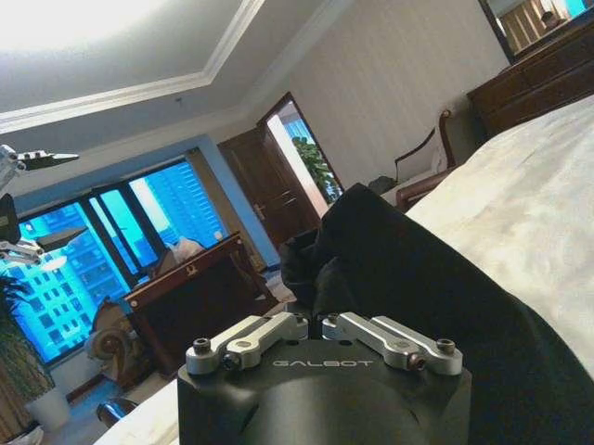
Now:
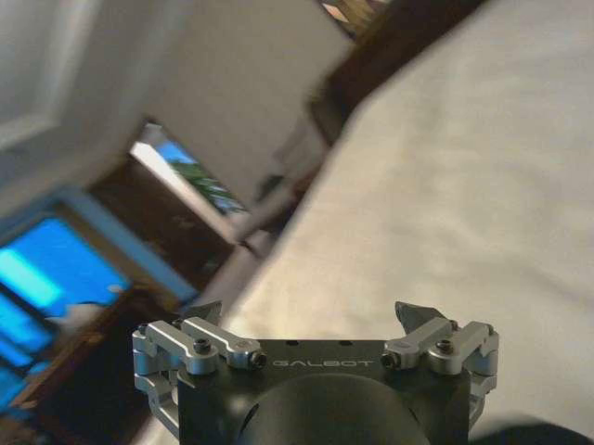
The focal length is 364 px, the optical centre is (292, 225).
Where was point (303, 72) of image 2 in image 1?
[447, 85]
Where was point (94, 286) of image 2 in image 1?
[200, 229]
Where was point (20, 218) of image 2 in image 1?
[163, 155]
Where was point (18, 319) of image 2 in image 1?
[136, 236]
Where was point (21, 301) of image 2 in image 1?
[145, 222]
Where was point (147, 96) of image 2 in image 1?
[292, 75]
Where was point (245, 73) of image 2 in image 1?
[389, 73]
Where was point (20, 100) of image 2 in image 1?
[193, 59]
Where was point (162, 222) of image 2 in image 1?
[271, 191]
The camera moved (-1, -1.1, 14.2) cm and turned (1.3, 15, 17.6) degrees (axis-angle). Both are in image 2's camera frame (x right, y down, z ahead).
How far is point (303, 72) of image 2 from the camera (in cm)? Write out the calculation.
Match in image 1: (447, 85)
Lens distortion: small
Without the rotation = (447, 85) rotated by (-1.3, -15, -17.6) degrees = (300, 78)
Parallax in y = 78 - 72 = 6 px, too small to triangulate
Estimated depth ≈ 342.7 cm
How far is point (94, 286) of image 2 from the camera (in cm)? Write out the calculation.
Match in image 1: (200, 229)
Lens distortion: small
Without the rotation = (200, 229) rotated by (-1.3, -15, -17.6) degrees = (98, 284)
Parallax in x = 98 - 94 = 4 px, too small to triangulate
Estimated depth ≈ 429.6 cm
